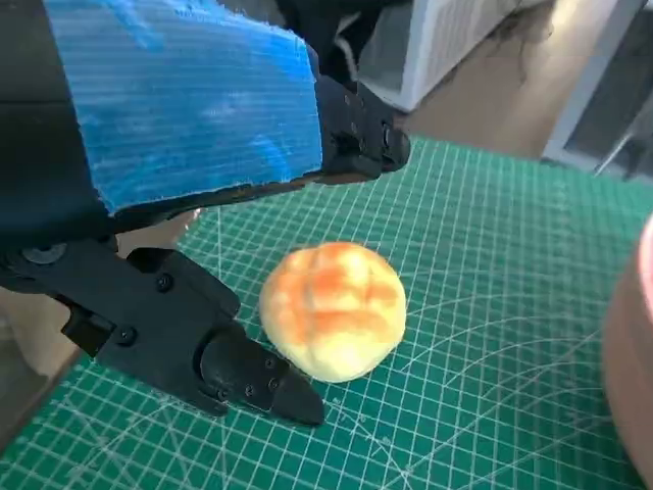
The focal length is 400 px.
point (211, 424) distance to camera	0.20 m
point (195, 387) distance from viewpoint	0.08 m
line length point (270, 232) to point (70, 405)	0.16 m
